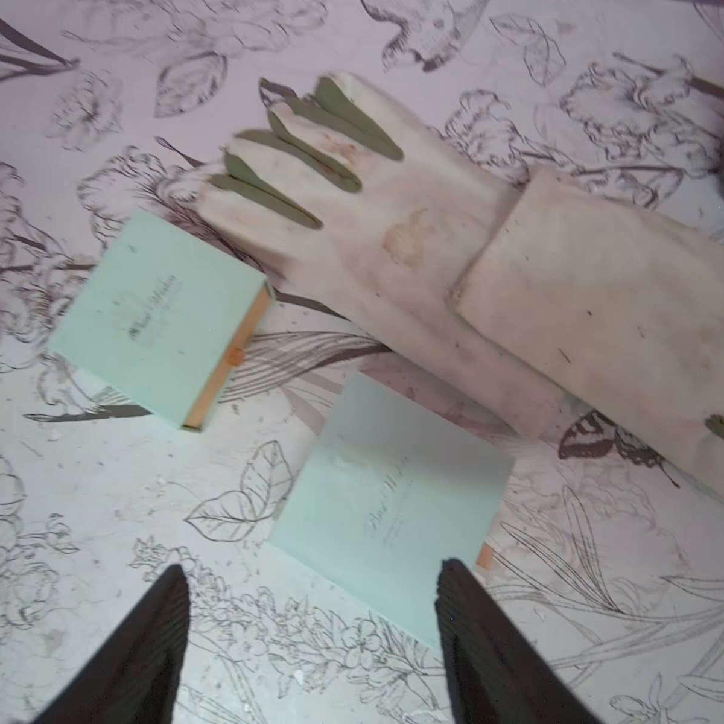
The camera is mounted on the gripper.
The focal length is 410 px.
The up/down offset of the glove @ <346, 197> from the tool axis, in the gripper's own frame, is 5.5 centimeters up.
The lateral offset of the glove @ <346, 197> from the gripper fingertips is 1.8 centimeters right.
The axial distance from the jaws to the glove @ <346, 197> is 21.5 centimeters.
